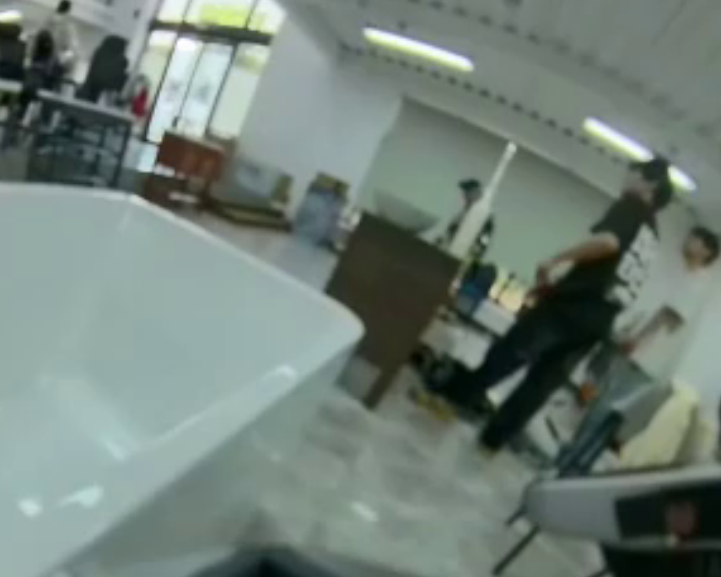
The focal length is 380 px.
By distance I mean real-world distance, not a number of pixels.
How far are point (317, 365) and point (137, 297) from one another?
0.57 m

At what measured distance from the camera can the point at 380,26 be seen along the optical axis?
3986 millimetres

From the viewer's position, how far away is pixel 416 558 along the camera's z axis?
0.95 meters

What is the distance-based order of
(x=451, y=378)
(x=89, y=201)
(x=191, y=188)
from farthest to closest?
(x=191, y=188) > (x=451, y=378) > (x=89, y=201)

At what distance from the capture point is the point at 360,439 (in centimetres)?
138.9

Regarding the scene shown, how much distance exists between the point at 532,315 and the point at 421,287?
0.60 metres

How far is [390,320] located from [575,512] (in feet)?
4.69

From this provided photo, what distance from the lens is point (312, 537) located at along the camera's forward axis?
0.83 m

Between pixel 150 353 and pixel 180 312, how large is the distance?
0.408ft

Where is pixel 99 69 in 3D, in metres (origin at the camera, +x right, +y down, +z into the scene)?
(-2.110, -2.041, 2.689)

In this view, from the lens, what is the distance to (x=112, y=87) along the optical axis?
288.7 centimetres

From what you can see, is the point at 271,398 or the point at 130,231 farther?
the point at 130,231

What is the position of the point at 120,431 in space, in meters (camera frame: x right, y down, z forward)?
(-0.556, 0.328, 0.729)

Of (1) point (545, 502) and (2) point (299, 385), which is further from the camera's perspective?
(2) point (299, 385)

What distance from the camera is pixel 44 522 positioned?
0.401ft

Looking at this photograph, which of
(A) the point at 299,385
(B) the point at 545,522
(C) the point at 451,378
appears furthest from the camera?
(C) the point at 451,378

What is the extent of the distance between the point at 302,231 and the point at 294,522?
15.672 ft

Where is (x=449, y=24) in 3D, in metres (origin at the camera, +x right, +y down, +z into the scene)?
(0.936, -2.521, 3.496)

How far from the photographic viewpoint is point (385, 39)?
387.6cm

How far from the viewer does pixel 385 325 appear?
5.194ft

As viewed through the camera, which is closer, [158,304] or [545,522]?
[545,522]

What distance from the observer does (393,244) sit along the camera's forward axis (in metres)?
1.54

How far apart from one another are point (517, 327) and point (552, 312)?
0.18m
